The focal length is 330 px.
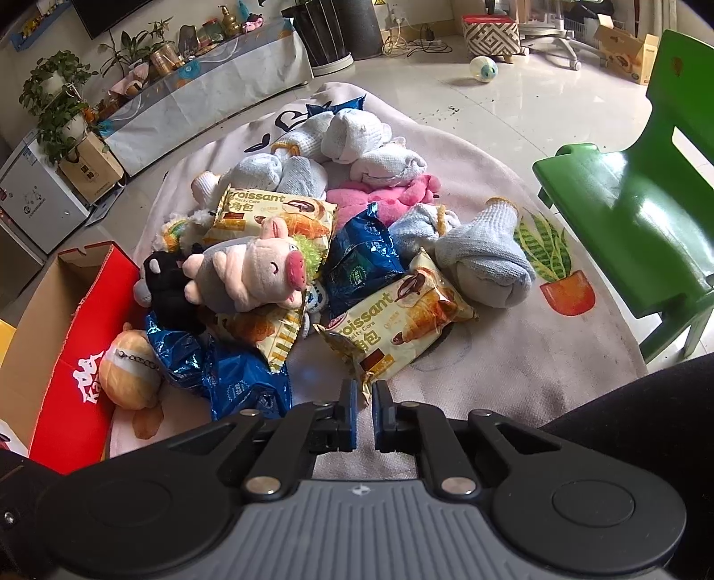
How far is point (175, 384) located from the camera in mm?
272

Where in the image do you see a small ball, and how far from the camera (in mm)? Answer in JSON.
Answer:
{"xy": [483, 68], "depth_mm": 1026}

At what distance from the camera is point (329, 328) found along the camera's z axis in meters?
0.268

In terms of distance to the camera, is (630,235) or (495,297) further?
(630,235)

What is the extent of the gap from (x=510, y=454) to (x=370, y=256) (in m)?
0.229

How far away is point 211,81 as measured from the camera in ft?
4.140

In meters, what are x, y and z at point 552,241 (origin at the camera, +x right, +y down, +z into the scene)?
(0.201, -0.072, 0.300)

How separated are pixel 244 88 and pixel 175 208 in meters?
1.335

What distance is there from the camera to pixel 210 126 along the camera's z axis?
1466 mm

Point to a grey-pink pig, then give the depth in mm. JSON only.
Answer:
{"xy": [255, 272], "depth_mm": 238}

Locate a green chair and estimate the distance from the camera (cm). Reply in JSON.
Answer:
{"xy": [634, 214], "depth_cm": 29.5}

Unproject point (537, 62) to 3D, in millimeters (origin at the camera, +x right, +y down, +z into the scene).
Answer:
(873, -1214, 1111)

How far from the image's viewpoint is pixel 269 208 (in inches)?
11.64

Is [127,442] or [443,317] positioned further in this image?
[127,442]

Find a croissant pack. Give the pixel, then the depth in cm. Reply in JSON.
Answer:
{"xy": [397, 330], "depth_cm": 25.0}

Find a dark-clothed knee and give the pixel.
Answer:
(625, 402)

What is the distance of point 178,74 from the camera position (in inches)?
45.64

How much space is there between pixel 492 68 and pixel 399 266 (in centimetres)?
132.5

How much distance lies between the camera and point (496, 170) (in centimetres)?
37.4

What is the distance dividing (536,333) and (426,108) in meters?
1.053

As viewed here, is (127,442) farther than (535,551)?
Yes

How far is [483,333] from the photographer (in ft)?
0.901
